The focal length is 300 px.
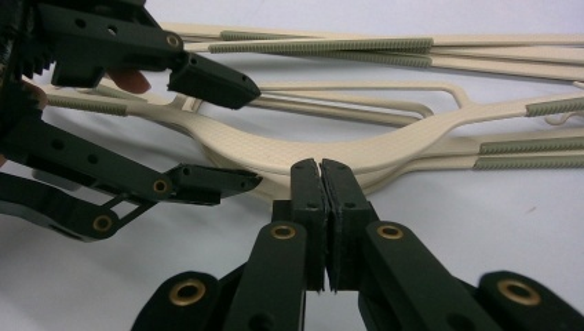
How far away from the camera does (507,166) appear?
161mm

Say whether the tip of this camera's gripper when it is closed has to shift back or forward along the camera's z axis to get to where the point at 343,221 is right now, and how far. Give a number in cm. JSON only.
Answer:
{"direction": "back", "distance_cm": 4.1}

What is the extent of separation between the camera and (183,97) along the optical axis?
0.671 ft

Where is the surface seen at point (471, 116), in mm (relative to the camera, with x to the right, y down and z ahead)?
(77, -21, 127)

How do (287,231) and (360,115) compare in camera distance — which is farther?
(360,115)

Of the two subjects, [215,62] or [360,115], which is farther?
[360,115]

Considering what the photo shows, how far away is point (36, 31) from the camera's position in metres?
0.10

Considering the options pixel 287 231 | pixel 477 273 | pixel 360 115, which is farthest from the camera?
pixel 360 115

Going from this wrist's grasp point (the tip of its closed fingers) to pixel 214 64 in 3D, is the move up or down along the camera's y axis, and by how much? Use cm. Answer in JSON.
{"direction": "up", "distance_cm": 5.4}

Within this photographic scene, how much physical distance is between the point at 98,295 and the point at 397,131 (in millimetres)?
162

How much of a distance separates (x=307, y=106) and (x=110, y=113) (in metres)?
0.12

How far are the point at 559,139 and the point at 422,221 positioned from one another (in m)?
0.09

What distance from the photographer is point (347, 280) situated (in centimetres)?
7.6

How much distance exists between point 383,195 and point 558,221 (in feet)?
0.28

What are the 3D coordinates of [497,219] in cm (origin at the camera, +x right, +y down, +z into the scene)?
(10.4, 2.8, 15.0)

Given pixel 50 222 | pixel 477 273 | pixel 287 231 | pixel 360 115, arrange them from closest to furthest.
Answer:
pixel 287 231
pixel 50 222
pixel 477 273
pixel 360 115

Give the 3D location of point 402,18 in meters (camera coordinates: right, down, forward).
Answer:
(0.086, -0.113, 0.230)

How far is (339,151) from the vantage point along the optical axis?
0.379ft

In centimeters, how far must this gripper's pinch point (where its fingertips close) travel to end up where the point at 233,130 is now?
4.2

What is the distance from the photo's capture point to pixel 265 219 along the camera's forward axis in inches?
6.31

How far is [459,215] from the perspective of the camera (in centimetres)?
15.3

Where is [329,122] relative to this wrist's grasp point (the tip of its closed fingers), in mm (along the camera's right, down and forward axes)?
(15, -34, 76)

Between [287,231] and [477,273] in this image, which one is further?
[477,273]

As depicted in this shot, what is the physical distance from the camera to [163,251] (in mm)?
157

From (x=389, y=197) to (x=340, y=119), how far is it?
5.8 centimetres

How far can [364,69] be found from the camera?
0.681 ft

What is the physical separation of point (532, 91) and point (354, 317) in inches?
6.91
